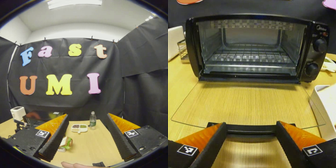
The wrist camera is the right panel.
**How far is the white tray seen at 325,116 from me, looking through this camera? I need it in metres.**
Maybe 0.152 metres.

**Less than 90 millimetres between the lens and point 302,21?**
Nope.

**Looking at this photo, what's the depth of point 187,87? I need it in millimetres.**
Around 261 millimetres.

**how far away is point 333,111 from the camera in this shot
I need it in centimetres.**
Maybe 19.2 centimetres.

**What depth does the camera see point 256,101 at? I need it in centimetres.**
About 23.3 centimetres from the camera.

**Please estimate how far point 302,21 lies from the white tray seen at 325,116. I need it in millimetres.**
~213 millimetres

